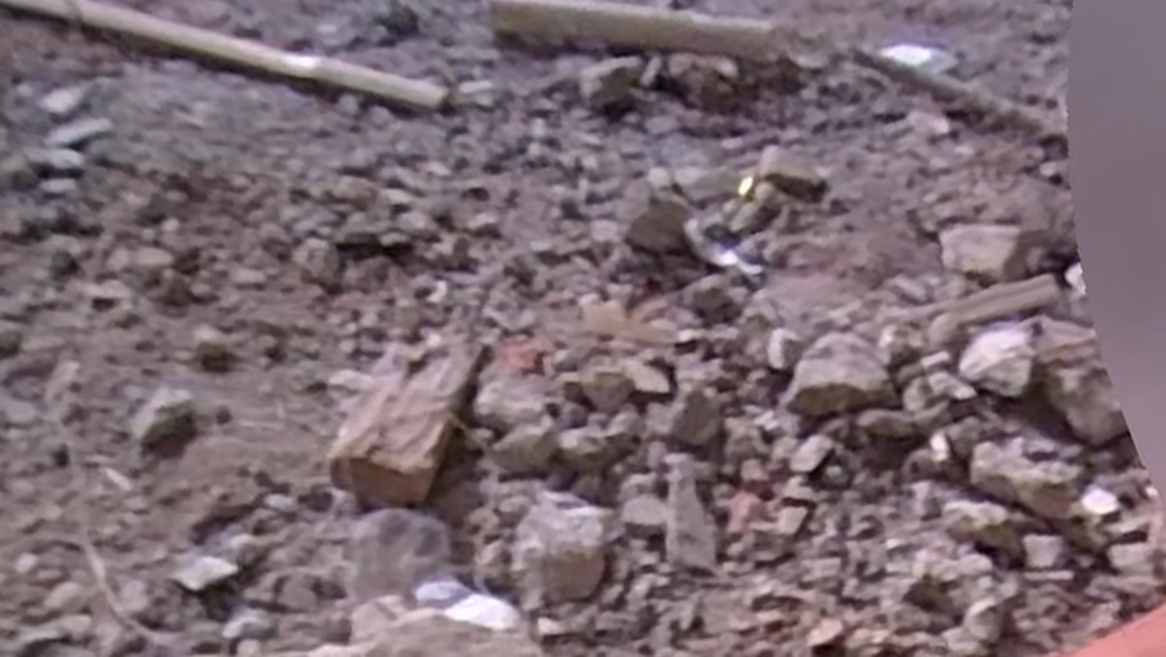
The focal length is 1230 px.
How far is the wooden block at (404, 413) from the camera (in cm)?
64.7
